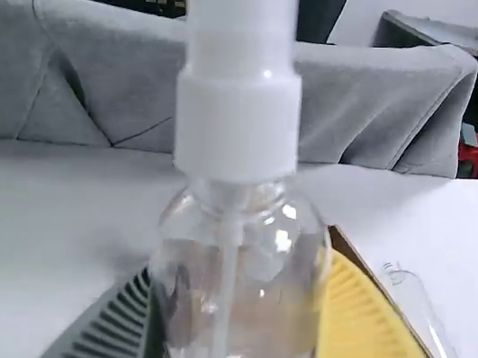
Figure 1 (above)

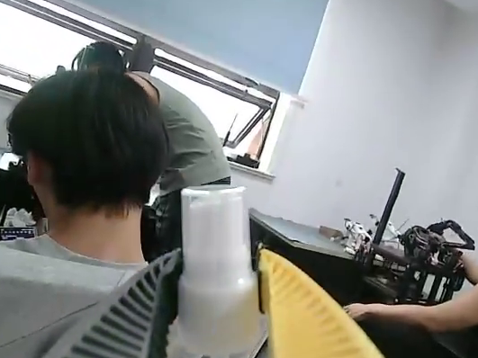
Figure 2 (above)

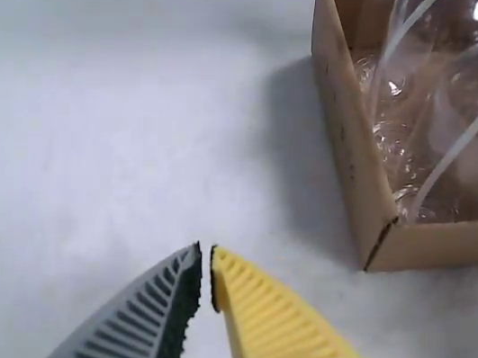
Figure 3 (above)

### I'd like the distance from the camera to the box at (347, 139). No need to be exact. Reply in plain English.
Maybe 25 cm.

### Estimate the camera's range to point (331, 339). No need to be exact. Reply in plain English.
Around 9 cm.

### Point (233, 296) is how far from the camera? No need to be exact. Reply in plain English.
Roughly 11 cm from the viewpoint.

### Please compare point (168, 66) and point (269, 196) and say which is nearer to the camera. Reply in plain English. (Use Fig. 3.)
That would be point (269, 196).

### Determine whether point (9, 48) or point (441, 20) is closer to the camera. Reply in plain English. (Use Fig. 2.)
Pretty sure it's point (9, 48).

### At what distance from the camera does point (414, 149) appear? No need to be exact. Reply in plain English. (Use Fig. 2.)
I'd say 296 cm.

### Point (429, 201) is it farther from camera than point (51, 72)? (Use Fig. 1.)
Yes

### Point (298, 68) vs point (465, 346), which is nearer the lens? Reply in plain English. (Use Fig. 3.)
Point (465, 346), I think.

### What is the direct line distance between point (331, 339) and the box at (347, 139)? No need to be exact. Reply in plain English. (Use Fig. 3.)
Estimated: 18 cm.

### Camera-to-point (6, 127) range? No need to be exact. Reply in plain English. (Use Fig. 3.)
It's 29 cm away.

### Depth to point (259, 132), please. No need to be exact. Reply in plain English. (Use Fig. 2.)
Approximately 251 cm.

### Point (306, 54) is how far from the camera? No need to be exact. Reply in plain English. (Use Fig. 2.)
239 cm from the camera.

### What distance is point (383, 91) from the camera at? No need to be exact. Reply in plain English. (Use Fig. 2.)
277 cm.

